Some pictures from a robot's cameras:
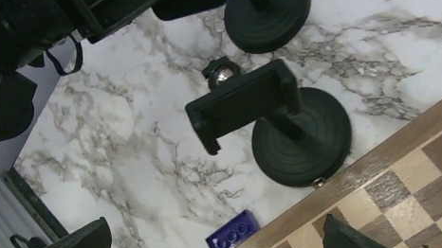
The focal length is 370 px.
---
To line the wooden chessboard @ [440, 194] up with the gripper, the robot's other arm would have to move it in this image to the left.
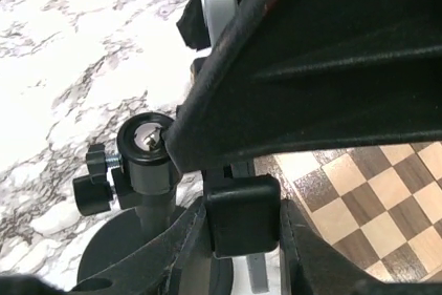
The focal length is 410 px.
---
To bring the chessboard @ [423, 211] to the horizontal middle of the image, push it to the left.
